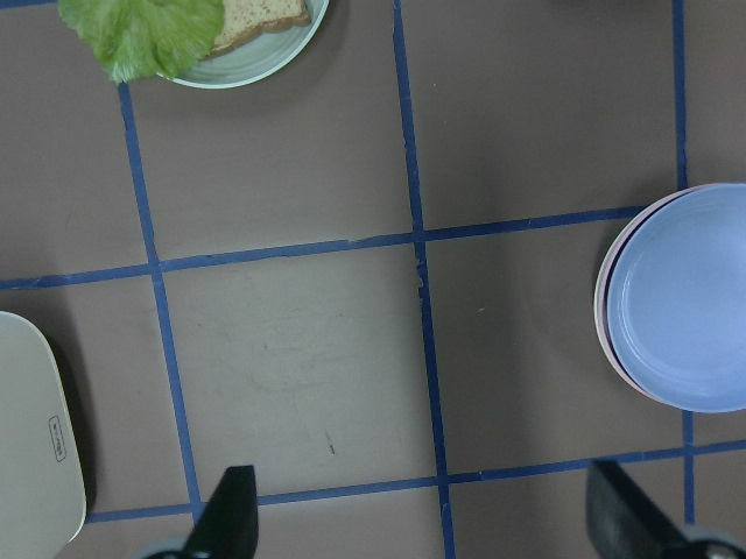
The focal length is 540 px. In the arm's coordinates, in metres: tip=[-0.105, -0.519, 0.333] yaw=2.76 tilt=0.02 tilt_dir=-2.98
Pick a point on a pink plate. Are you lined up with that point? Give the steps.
Pink plate: at (600, 308)
Spot straight below the gripper: (385, 306)
Offset right in the image ≈ 0.191 m
Offset up in the image ≈ -0.003 m
Image right, in the arm's axes = (cos(yaw), sin(yaw)) = (cos(2.76), sin(2.76)) = (-0.928, 0.372)
Image up, in the arm's axes = (-sin(yaw), cos(yaw)) = (-0.372, -0.928)
Move = offset right * image right + offset up * image up = 0.191 * (-0.928, 0.372) + (-0.003) * (-0.372, -0.928) = (-0.176, 0.074) m
Goal = tip + move = (-0.105, -0.519) + (-0.176, 0.074) = (-0.281, -0.445) m
Distance to move = sqrt((-0.176)^2 + 0.074^2) = 0.191 m
Lined up (within 0.02 m)? 0.191 >= 0.02, so no
